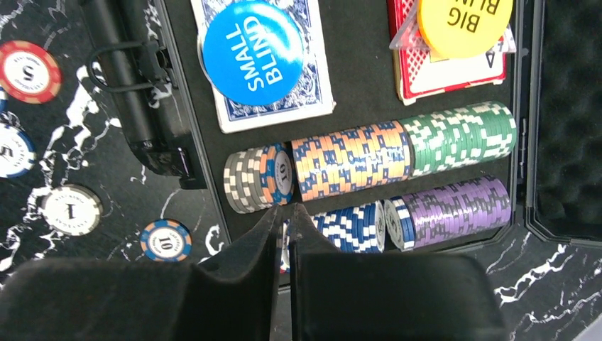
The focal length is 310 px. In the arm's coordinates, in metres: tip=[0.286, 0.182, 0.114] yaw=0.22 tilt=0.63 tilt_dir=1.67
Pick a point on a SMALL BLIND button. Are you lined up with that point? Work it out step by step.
SMALL BLIND button: pixel (252, 53)
Where the gripper would land if lowered straight down: (282, 189)
Gap right in the picture: about -0.013 m
Gap up in the picture: about 0.075 m
Picture right, in the arm's axes = (cos(yaw), sin(yaw)) = (cos(0.22), sin(0.22)) = (0.976, 0.218)
Picture up, in the arm's axes = (-sin(yaw), cos(yaw)) = (-0.218, 0.976)
Move = gap right * picture right + gap up * picture up = -0.013 * (0.976, 0.218) + 0.075 * (-0.218, 0.976) = (-0.029, 0.070) m
Goal = tip + move = (0.286, 0.182) + (-0.029, 0.070) = (0.257, 0.252) m
Length of the move = sqrt((-0.029)^2 + 0.070^2) = 0.076 m
Lined up (within 0.02 m)? 0.076 >= 0.02, so no
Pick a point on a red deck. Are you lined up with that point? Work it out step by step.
Red deck: pixel (454, 78)
Where the gripper would land if lowered straight down: (282, 189)
Gap right in the picture: about 0.102 m
Gap up in the picture: about 0.063 m
Picture right, in the arm's axes = (cos(yaw), sin(yaw)) = (cos(0.22), sin(0.22)) = (0.976, 0.218)
Picture up, in the arm's axes = (-sin(yaw), cos(yaw)) = (-0.218, 0.976)
Move = gap right * picture right + gap up * picture up = 0.102 * (0.976, 0.218) + 0.063 * (-0.218, 0.976) = (0.086, 0.084) m
Goal = tip + move = (0.286, 0.182) + (0.086, 0.084) = (0.372, 0.266) m
Length of the move = sqrt(0.086^2 + 0.084^2) = 0.120 m
Lined up (within 0.02 m)? 0.120 >= 0.02, so no
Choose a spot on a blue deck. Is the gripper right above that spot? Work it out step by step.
Blue deck: pixel (316, 99)
Where the gripper would land if lowered straight down: (282, 189)
Gap right in the picture: about 0.022 m
Gap up in the picture: about 0.051 m
Picture right, in the arm's axes = (cos(yaw), sin(yaw)) = (cos(0.22), sin(0.22)) = (0.976, 0.218)
Picture up, in the arm's axes = (-sin(yaw), cos(yaw)) = (-0.218, 0.976)
Move = gap right * picture right + gap up * picture up = 0.022 * (0.976, 0.218) + 0.051 * (-0.218, 0.976) = (0.010, 0.055) m
Goal = tip + move = (0.286, 0.182) + (0.010, 0.055) = (0.296, 0.237) m
Length of the move = sqrt(0.010^2 + 0.055^2) = 0.056 m
Lined up (within 0.02 m)? 0.056 >= 0.02, so no
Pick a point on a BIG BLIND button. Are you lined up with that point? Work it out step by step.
BIG BLIND button: pixel (466, 25)
Where the gripper would land if lowered straight down: (282, 189)
Gap right in the picture: about 0.097 m
Gap up in the picture: about 0.089 m
Picture right, in the arm's axes = (cos(yaw), sin(yaw)) = (cos(0.22), sin(0.22)) = (0.976, 0.218)
Picture up, in the arm's axes = (-sin(yaw), cos(yaw)) = (-0.218, 0.976)
Move = gap right * picture right + gap up * picture up = 0.097 * (0.976, 0.218) + 0.089 * (-0.218, 0.976) = (0.075, 0.108) m
Goal = tip + move = (0.286, 0.182) + (0.075, 0.108) = (0.361, 0.290) m
Length of the move = sqrt(0.075^2 + 0.108^2) = 0.131 m
Lined up (within 0.02 m)? 0.131 >= 0.02, so no
